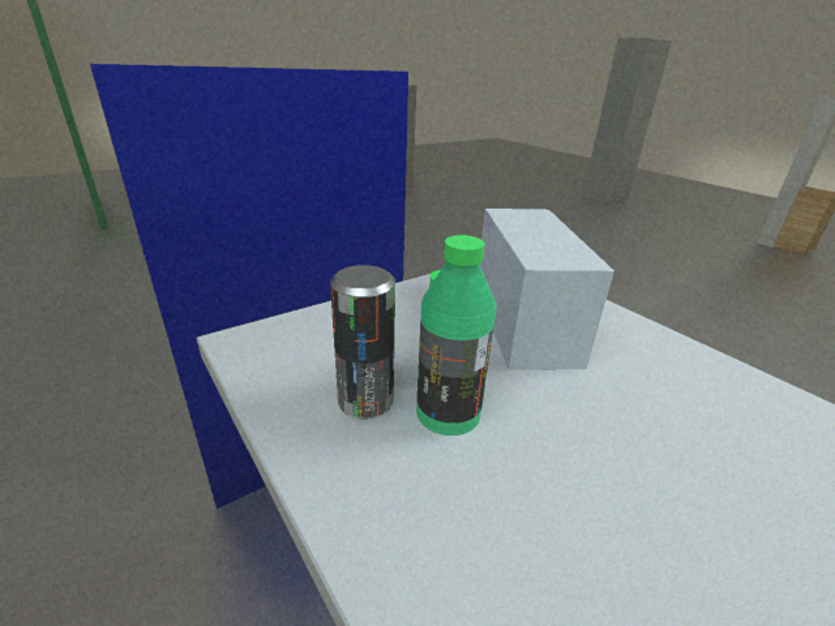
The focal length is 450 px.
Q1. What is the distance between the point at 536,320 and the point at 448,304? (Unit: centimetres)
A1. About 15.2 cm.

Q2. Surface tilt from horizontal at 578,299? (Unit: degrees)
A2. About 90°.

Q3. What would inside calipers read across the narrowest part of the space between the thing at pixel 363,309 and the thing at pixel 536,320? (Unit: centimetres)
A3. About 13.3 cm.

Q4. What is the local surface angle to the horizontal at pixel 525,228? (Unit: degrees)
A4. About 0°.

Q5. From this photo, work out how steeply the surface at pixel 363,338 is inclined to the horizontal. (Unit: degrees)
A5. About 90°.

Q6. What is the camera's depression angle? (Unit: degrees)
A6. About 30°.

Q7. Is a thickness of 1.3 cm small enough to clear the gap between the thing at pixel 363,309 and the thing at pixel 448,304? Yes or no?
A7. Yes.

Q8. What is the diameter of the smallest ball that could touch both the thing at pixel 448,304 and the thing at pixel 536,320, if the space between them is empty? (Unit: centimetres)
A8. About 6.7 cm.

